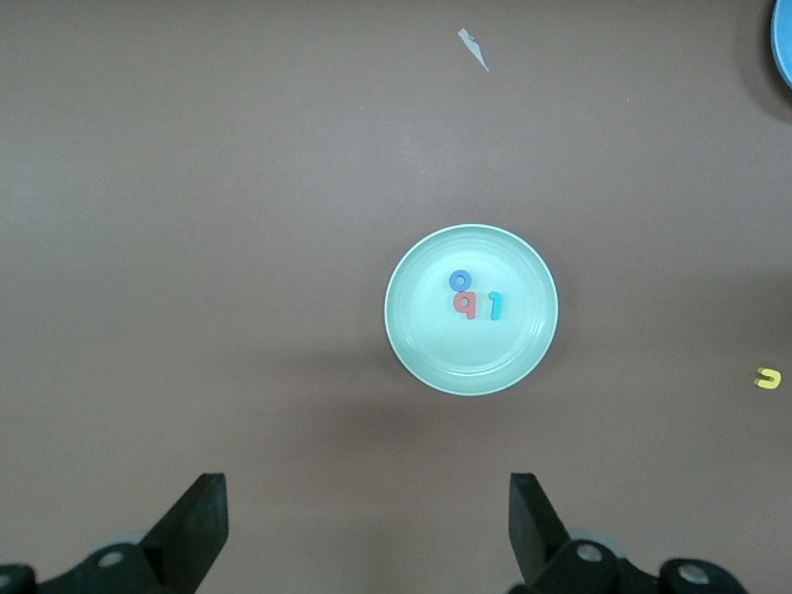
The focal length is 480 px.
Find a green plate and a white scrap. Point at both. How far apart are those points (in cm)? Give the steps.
Green plate: at (472, 300), depth ≈ 56.0 cm
White scrap: at (465, 36), depth ≈ 53.2 cm
Gap across the image ≈ 29.4 cm
Depth gap = 56.0 - 53.2 = 2.8 cm
Distance = √(gap across the image² + depth gap²) = √(29.4² + 2.8²) = 29.5 cm
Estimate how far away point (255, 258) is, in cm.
56.8
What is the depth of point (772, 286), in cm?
55.6
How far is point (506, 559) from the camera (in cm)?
60.6
